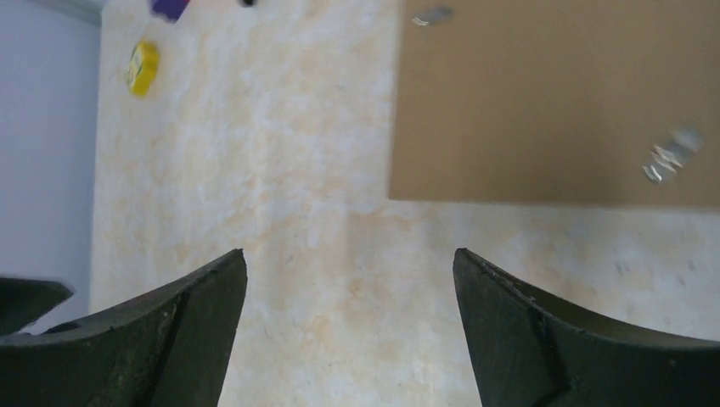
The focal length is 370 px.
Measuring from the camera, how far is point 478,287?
0.391ft

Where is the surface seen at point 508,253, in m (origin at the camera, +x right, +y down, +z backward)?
(0.079, 0.026, -0.197)

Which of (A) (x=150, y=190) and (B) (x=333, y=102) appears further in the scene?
(A) (x=150, y=190)

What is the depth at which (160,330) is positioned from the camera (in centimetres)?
8.2

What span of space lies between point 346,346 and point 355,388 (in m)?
0.029

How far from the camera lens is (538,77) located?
19.3 centimetres

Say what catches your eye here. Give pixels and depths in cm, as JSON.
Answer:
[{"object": "board", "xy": [560, 102], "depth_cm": 18.5}]

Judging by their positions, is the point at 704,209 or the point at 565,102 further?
the point at 565,102

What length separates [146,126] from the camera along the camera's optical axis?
0.540 m

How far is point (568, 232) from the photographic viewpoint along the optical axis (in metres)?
0.179

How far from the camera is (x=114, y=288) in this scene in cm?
58.5

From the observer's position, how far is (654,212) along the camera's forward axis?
0.519 feet

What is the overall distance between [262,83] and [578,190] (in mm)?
290

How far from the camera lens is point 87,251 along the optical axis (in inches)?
26.26

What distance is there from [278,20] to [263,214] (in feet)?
0.606

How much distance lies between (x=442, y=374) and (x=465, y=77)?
0.178 meters

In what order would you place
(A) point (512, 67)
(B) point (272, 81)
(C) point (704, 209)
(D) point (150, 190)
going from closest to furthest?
(C) point (704, 209) → (A) point (512, 67) → (B) point (272, 81) → (D) point (150, 190)

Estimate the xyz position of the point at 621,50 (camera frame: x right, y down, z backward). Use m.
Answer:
(0.122, -0.073, -0.170)
